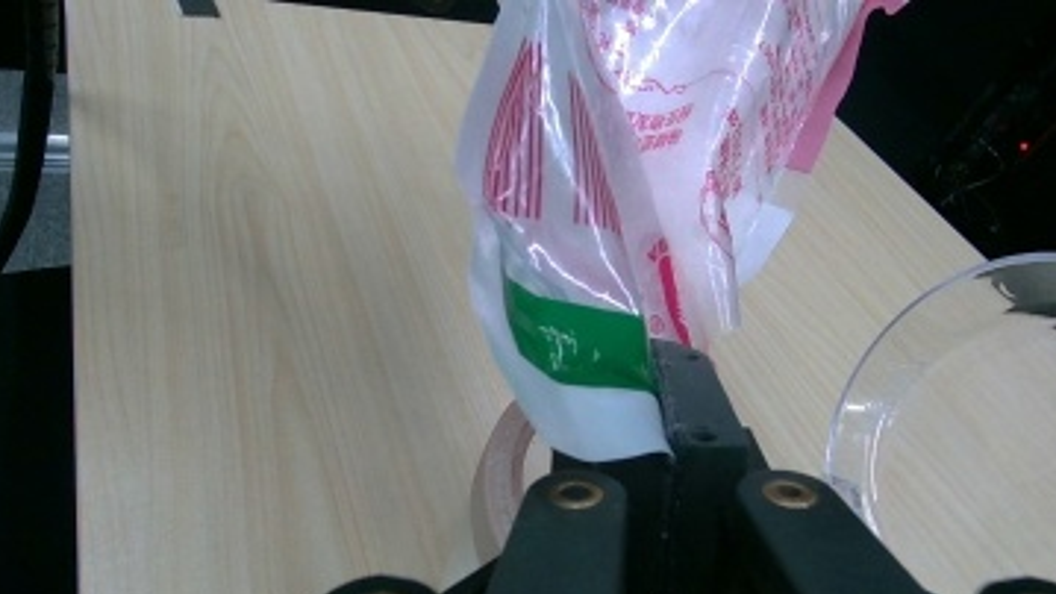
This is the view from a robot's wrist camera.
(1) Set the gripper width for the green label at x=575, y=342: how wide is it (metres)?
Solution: 0.013m
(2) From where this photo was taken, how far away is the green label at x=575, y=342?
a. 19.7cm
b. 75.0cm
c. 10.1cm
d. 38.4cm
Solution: c
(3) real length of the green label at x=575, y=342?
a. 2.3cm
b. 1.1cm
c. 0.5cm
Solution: a
